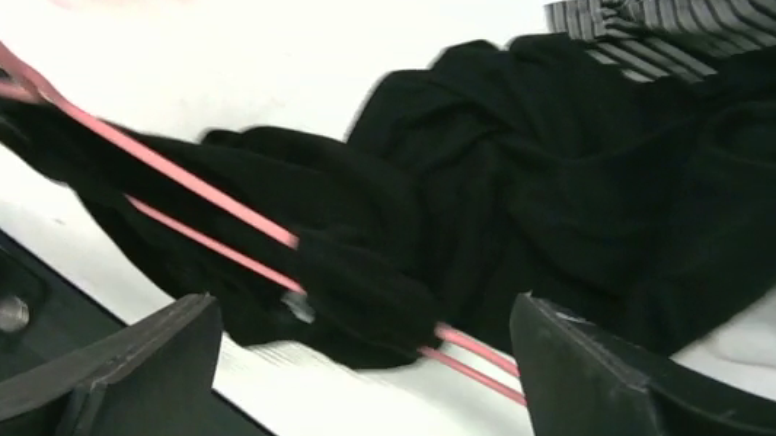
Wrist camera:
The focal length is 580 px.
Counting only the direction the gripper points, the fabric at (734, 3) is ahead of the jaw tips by 23.1 cm.
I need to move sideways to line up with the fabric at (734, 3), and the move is 21.8 cm right.
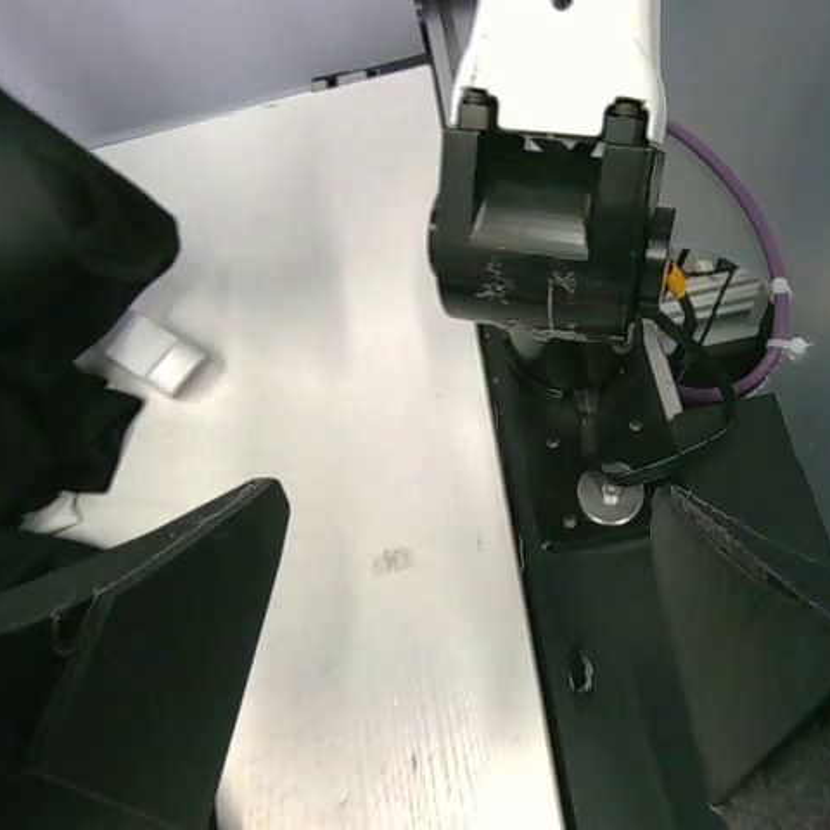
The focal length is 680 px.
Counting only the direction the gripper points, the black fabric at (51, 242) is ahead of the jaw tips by 17.3 cm.
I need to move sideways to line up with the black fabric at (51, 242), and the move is 19.7 cm left.
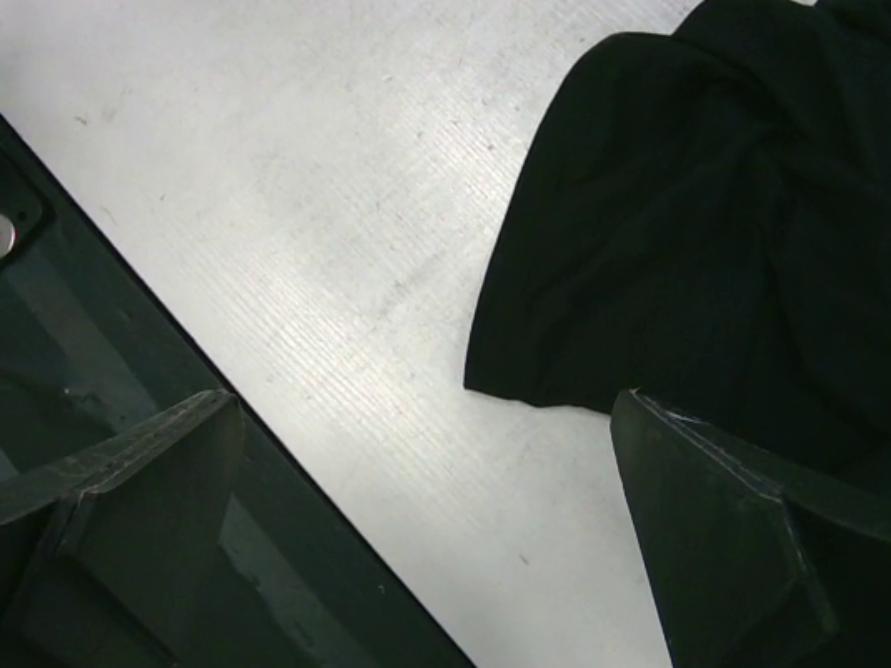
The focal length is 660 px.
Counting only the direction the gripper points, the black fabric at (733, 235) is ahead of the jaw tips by 14.5 cm.
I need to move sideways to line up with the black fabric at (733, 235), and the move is 14.7 cm right.
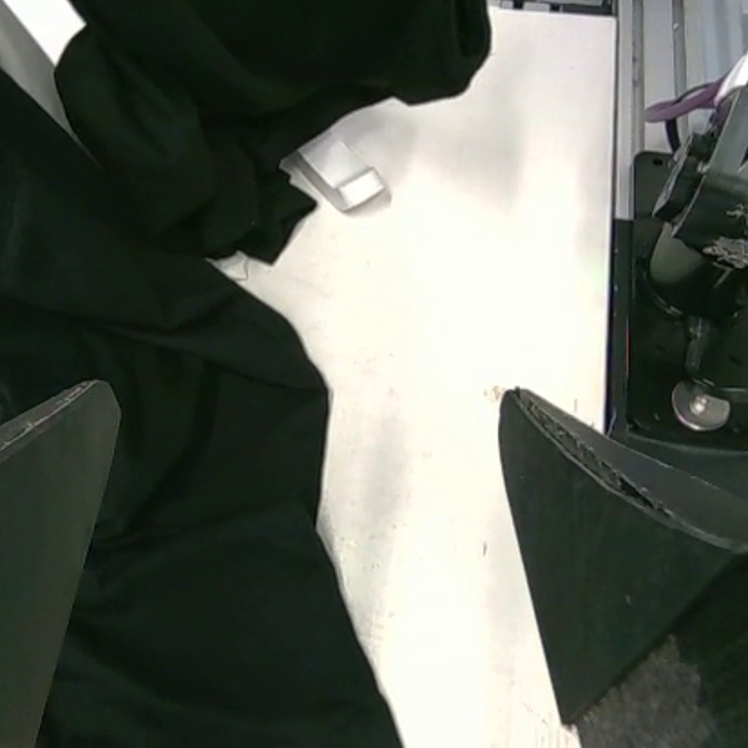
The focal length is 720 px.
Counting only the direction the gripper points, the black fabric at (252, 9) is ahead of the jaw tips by 24.2 cm.
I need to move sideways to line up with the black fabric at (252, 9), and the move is 3.4 cm left.
